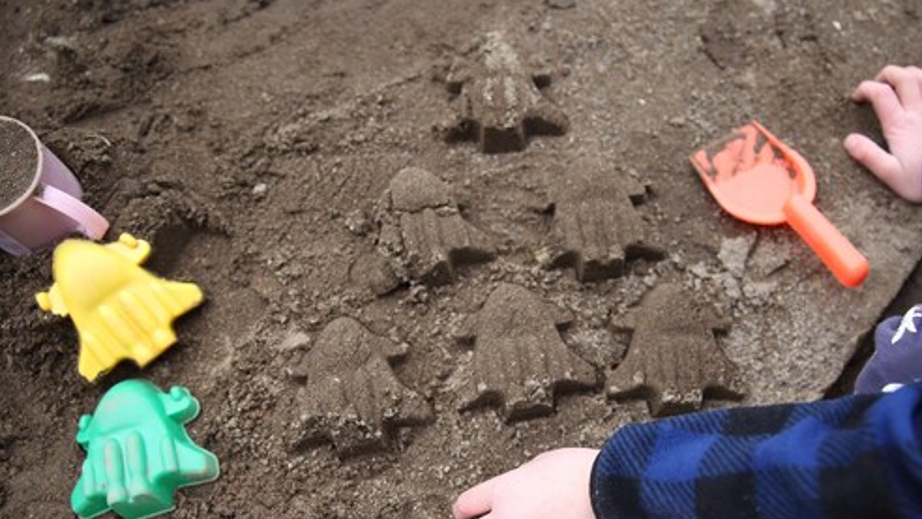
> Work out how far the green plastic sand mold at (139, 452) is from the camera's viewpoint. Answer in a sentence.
I'd say 68.2 cm.
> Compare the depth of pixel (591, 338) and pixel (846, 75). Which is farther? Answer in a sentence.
I'd go with pixel (846, 75).
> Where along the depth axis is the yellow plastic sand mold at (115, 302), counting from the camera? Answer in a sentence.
Its depth is about 72.6 cm.
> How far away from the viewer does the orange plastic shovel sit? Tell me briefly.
Looks like 79.8 cm.
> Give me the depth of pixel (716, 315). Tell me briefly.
About 75.5 cm from the camera.
